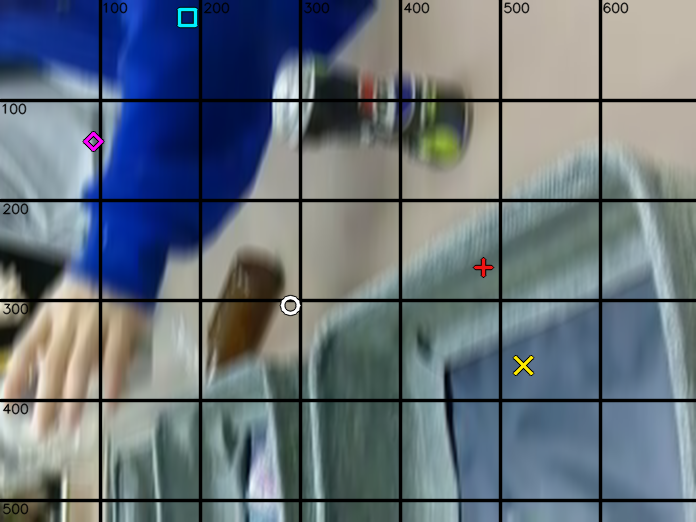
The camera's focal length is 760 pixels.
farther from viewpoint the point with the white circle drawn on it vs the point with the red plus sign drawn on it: The point with the white circle drawn on it
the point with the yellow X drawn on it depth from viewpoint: 0.439m
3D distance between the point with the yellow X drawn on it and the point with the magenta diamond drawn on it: 0.961m
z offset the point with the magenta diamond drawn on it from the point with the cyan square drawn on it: 0.664m
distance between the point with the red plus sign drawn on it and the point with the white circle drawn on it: 0.394m
